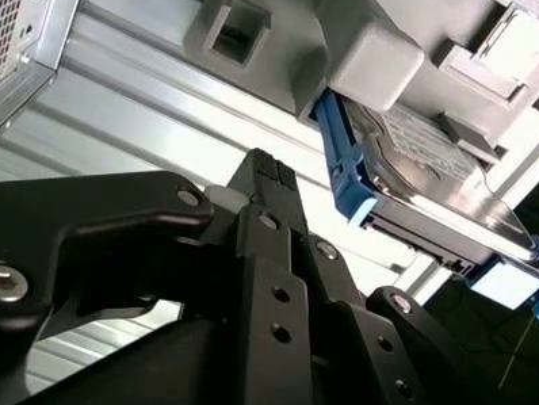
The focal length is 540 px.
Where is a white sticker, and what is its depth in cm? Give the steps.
Location: (416, 136)
Endpoints: (382, 117), (472, 171)
Size in the image = √((472 − 382)² + (171 − 117)²) = 105 px
True size ≈ 5.9 cm
Depth = focal length × true size ÷ size in the image = 540 × 5.9 ÷ 105 = 30.3 cm
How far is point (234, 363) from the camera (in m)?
0.076
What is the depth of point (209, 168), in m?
0.395
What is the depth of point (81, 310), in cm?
10.0
